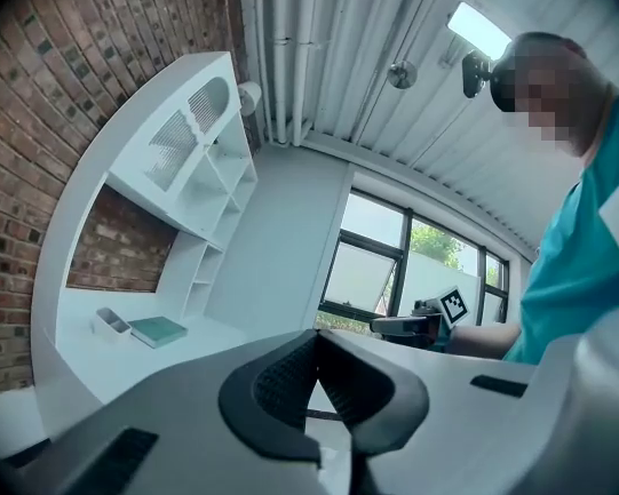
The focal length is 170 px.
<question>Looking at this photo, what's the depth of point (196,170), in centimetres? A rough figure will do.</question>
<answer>approx. 83 centimetres</answer>
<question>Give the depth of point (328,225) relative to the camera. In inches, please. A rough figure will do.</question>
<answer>approx. 68 inches</answer>
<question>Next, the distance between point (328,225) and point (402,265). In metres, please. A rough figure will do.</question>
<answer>approx. 1.10 metres</answer>
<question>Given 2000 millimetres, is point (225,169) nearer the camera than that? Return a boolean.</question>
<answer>true</answer>
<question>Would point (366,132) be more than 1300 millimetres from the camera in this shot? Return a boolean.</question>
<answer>true</answer>
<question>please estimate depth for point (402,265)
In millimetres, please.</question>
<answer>approx. 2004 millimetres</answer>
